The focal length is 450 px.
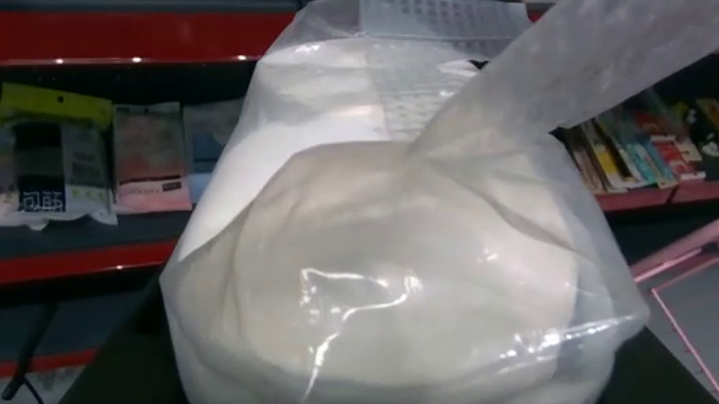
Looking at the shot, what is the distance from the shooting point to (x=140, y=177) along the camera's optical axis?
0.684 meters

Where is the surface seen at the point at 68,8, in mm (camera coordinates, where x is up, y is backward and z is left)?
(148, -333, 224)

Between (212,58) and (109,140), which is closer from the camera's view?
(212,58)

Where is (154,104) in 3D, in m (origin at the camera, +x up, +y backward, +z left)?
(0.173, -0.780, 0.366)

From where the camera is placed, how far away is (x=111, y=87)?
0.748m

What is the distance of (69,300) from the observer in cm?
95.4

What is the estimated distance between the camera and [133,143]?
71.5 cm

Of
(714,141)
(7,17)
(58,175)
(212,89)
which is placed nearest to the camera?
(7,17)

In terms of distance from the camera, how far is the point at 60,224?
65.6 centimetres

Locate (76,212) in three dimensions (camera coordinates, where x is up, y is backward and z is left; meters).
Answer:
(-0.015, -0.637, 0.420)

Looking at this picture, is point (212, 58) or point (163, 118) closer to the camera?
point (212, 58)

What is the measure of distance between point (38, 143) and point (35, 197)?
9.2 centimetres

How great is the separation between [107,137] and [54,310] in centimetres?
47.5

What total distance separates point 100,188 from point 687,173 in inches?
46.92

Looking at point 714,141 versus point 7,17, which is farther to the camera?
point 714,141

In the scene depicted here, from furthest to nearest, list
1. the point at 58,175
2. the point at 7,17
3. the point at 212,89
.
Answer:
the point at 212,89, the point at 58,175, the point at 7,17

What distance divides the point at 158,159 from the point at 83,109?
0.521 feet

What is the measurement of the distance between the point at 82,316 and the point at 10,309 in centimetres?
15.2

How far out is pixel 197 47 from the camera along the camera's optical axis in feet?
1.177

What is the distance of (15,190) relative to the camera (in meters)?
0.615

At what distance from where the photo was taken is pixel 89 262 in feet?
2.172

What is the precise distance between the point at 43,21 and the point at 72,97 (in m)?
0.452

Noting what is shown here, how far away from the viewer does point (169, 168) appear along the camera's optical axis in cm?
70.1
